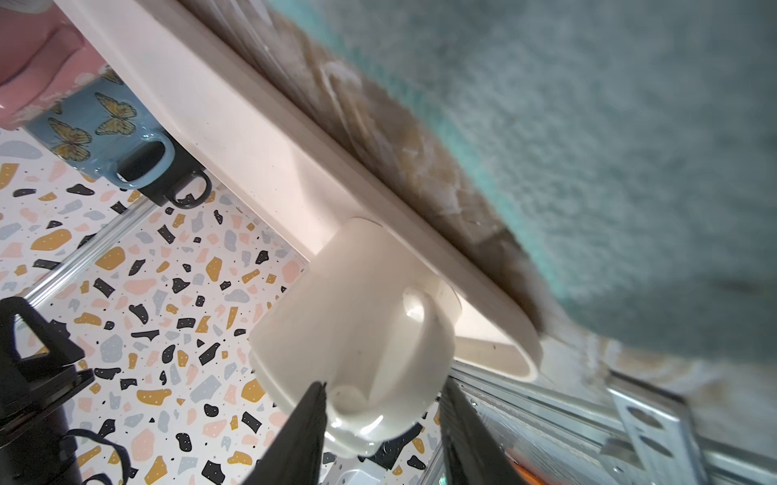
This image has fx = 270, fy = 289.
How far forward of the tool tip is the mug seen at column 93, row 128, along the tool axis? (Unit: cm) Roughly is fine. around 28 cm
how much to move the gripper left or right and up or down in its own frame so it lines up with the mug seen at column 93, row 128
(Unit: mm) left: 337 mm, up: 53 mm
